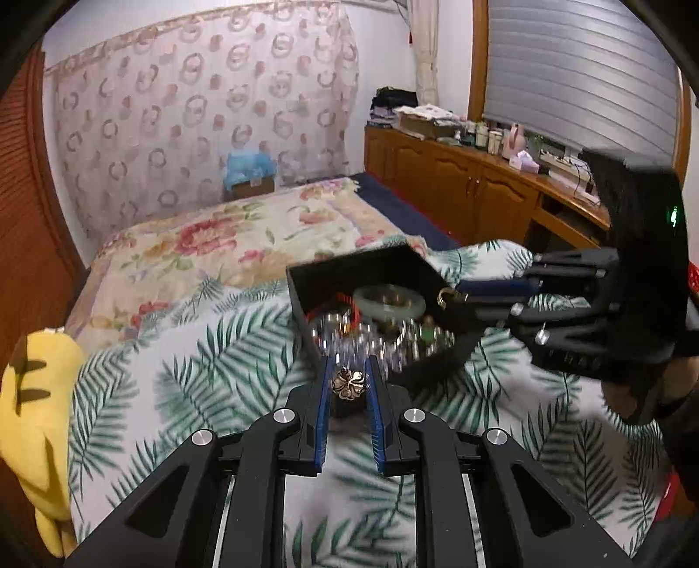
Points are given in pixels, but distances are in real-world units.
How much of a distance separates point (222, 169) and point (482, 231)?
1777 mm

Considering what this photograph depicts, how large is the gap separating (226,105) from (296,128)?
0.562 m

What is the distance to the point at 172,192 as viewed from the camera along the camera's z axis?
1509 mm

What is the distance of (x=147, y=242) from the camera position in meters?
0.896

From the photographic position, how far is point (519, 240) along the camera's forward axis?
3.782ft

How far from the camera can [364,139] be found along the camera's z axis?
2.003m

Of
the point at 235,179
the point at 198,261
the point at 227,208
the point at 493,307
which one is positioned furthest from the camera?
the point at 235,179

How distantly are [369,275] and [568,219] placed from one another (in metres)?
1.241

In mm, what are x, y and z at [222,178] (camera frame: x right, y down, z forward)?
(-928, -867, 1667)

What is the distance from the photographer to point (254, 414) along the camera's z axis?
0.189 metres

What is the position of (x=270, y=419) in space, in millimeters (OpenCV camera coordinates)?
(-25, 38, 74)

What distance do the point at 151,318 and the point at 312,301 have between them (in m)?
0.609

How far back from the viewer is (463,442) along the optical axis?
6.9 centimetres

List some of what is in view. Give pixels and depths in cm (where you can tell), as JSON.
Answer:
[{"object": "black open box", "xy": [349, 273], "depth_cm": 26.1}, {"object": "floral bedspread", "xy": [218, 236], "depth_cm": 94.9}, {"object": "yellow plush toy", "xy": [35, 415]}, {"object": "green jade bangle", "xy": [385, 308]}, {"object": "gold clover-shaped charm", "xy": [348, 386], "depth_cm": 12.2}, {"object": "palm-leaf cloth", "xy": [184, 379], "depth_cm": 20.5}]

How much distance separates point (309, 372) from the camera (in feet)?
0.724

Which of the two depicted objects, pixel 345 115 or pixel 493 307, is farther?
pixel 345 115

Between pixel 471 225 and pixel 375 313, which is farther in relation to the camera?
pixel 471 225

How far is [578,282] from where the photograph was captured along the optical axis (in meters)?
0.137
